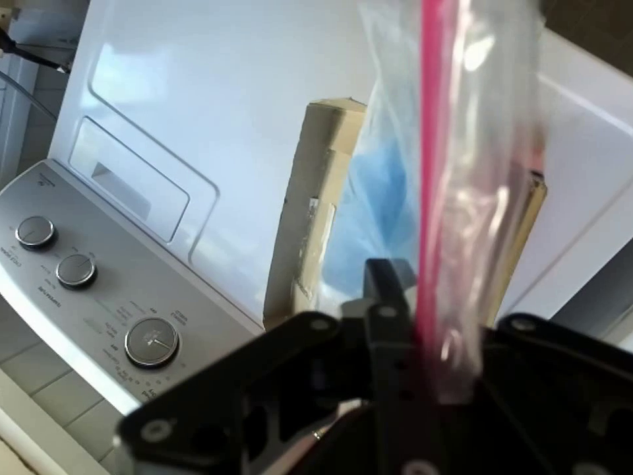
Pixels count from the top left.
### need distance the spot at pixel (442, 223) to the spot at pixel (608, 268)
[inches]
About 21.6 inches

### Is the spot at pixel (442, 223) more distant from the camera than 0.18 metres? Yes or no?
No

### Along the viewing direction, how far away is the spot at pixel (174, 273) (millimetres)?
About 712 millimetres

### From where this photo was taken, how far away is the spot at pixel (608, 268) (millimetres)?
About 567 millimetres

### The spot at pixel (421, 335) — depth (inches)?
About 4.7 inches

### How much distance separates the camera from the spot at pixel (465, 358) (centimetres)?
About 10.2 centimetres

